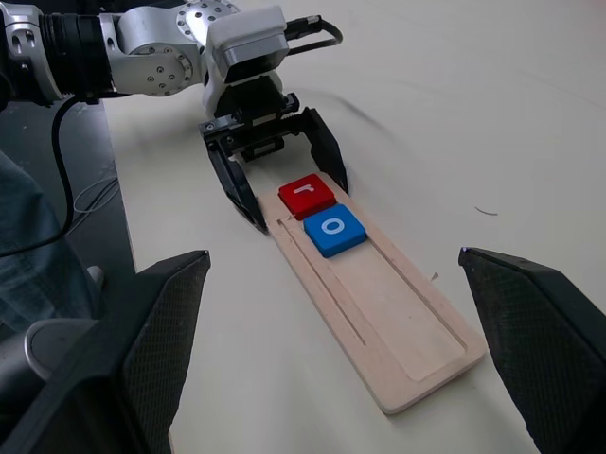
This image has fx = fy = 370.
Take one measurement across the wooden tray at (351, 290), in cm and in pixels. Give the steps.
True size: about 6.0 cm
Endpoints: (320, 311), (405, 257)
Size in the image = sqrt((405 - 320)^2 + (311 - 257)^2) = 101 px
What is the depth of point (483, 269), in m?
0.09
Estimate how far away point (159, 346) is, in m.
0.07
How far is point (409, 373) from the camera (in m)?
0.18
